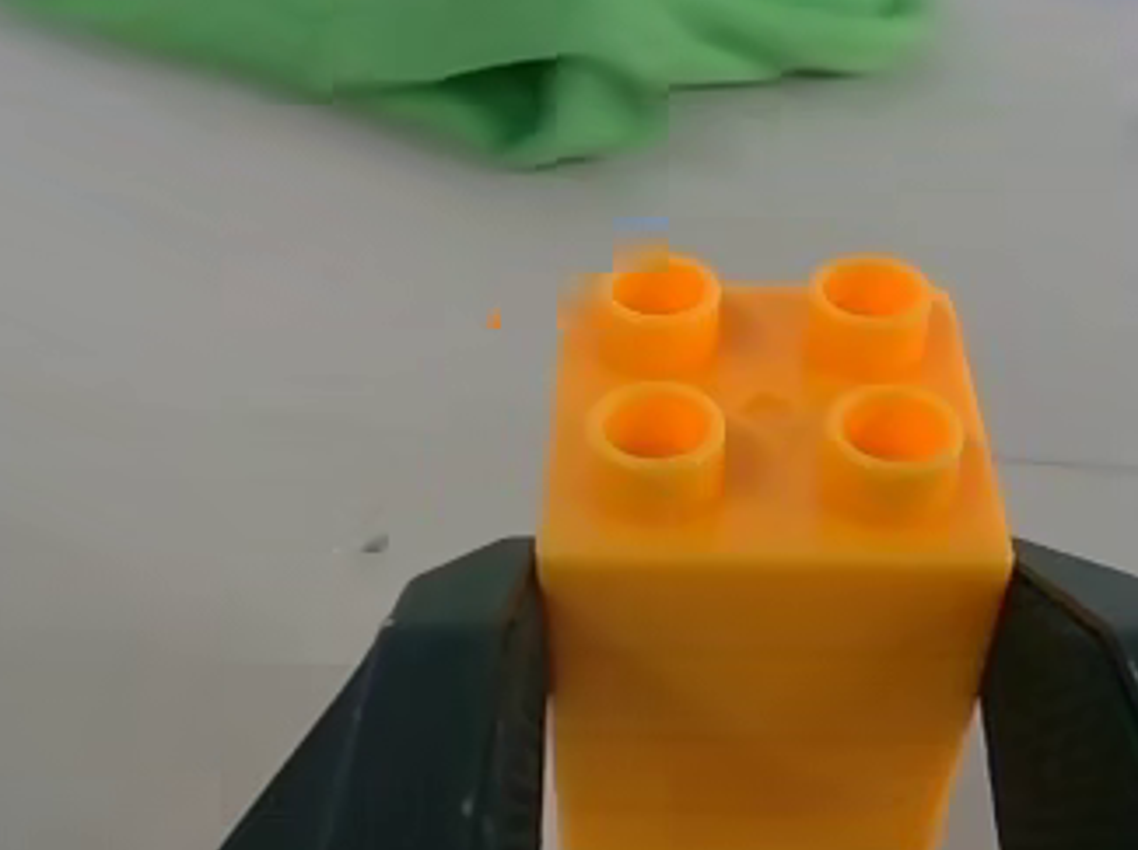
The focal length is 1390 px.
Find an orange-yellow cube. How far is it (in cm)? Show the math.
Location: (768, 547)
Endpoints: (540, 555), (1009, 567)
Size in pixels = √((1009 - 540)² + (567 - 555)²) = 469 px
Real size ≈ 3.0 cm
Distance = focal length · real size / size in pixels = 1390 · 3.0 / 469 = 8.9 cm
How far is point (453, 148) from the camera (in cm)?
34.1
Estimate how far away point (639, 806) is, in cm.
10.6
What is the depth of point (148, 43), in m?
0.373
